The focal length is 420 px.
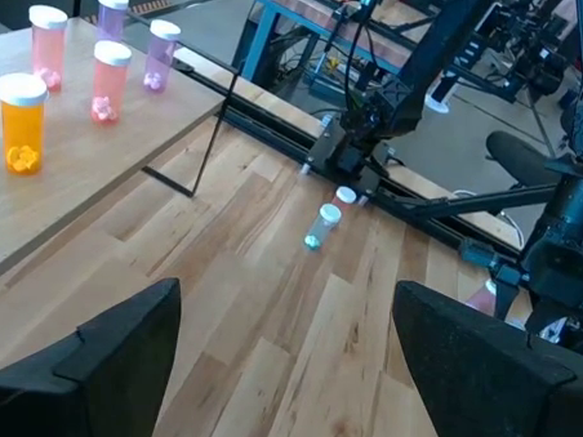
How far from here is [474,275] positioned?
67.9 centimetres

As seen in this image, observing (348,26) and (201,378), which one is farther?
(348,26)

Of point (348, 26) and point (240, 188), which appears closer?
point (240, 188)

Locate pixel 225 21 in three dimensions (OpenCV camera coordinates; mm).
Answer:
(-565, -1663, 3511)

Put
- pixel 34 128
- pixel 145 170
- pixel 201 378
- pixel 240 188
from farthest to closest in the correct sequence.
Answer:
1. pixel 240 188
2. pixel 145 170
3. pixel 201 378
4. pixel 34 128

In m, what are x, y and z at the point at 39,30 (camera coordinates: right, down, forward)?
(-0.196, -0.147, 0.310)

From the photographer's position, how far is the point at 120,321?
2.94 inches

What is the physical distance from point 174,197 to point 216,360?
0.745ft

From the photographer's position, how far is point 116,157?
316 mm

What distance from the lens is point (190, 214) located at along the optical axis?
0.519 meters

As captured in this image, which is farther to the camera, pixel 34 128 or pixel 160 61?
pixel 160 61

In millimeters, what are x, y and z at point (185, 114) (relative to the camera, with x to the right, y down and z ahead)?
(-104, -101, 400)

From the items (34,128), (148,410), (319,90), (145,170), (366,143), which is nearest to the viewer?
(148,410)

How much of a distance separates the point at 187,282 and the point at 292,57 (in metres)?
2.562

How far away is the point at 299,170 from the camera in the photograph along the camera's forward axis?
2.278 ft

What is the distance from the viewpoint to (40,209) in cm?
25.3

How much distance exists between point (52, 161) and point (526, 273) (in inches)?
17.76

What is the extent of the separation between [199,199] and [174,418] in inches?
11.28

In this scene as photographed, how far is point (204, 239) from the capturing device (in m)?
0.499

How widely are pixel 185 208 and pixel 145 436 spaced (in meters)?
0.463

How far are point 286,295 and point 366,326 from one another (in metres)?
0.104

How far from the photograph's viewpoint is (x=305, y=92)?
2826 millimetres

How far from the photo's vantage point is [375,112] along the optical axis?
0.644 meters
